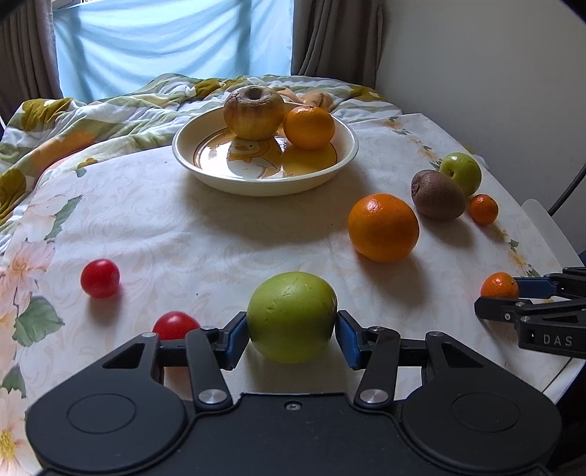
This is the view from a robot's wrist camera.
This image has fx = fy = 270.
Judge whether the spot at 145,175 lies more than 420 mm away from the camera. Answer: No.
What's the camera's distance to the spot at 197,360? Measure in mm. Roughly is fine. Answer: 78 mm.
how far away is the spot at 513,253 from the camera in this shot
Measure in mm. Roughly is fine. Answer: 232 mm.
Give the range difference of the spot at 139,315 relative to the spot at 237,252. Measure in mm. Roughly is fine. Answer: -40 mm.
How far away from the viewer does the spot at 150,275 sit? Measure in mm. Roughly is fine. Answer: 187 mm.
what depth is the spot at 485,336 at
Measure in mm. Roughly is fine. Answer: 172 mm.
